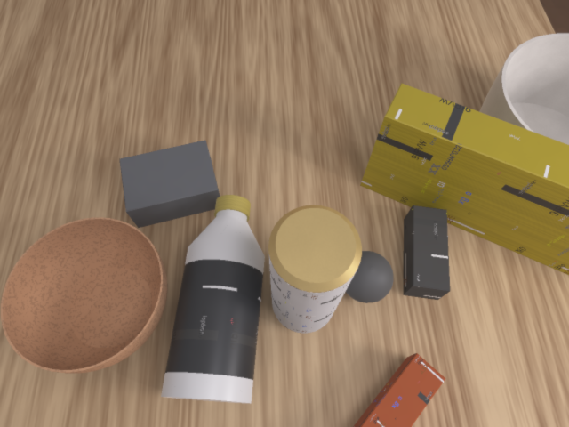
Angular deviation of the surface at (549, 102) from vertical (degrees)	10
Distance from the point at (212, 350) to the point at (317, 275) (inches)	4
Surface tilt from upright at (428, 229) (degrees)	90
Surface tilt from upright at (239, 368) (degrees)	43
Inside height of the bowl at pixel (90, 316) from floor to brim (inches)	2
